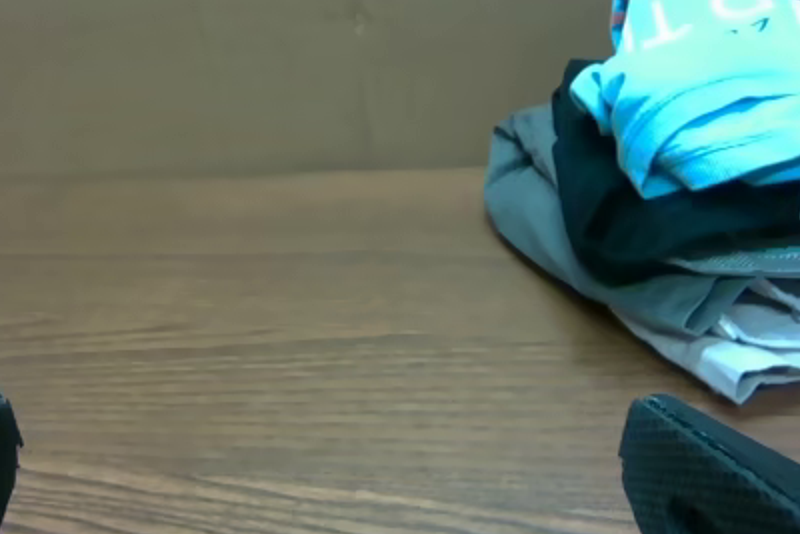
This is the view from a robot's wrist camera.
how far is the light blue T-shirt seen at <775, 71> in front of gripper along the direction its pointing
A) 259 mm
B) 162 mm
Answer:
A
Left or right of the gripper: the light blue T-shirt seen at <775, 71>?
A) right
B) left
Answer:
A
